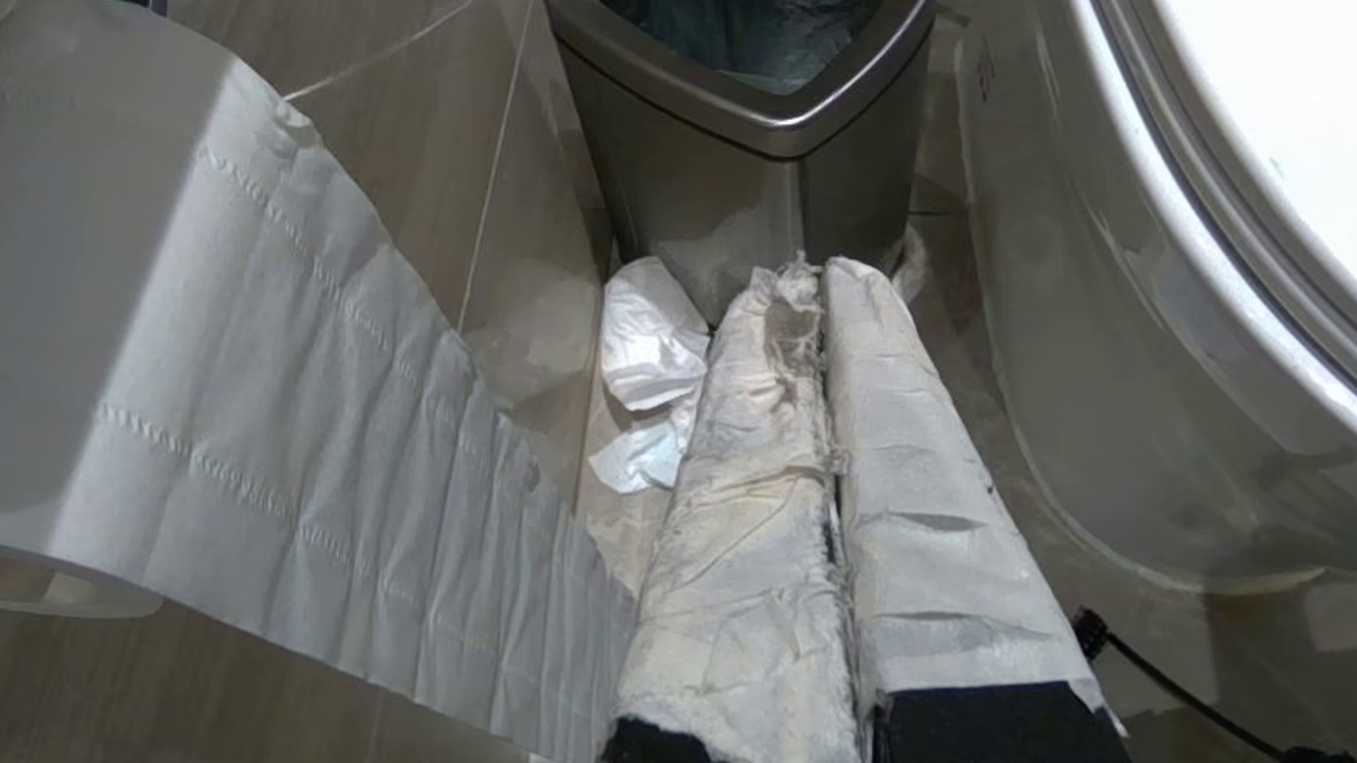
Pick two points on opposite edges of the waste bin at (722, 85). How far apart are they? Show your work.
Physical size ≈ 25.5 cm
Edge pixels: (584, 128), (931, 21)
Size in the image = √((931 - 584)² + (128 - 21)²) = 363 px
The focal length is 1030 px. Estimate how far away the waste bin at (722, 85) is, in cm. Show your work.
Depth = focal length · physical size / size in the image = 1030 · 25.5 / 363 = 72.4 cm
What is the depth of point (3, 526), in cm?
15.9
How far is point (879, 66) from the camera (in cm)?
62.6
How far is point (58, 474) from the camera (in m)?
0.166
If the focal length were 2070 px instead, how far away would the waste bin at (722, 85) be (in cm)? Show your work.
Depth = focal length · physical size / size in the image = 2070 · 25.5 / 363 = 145.4 cm
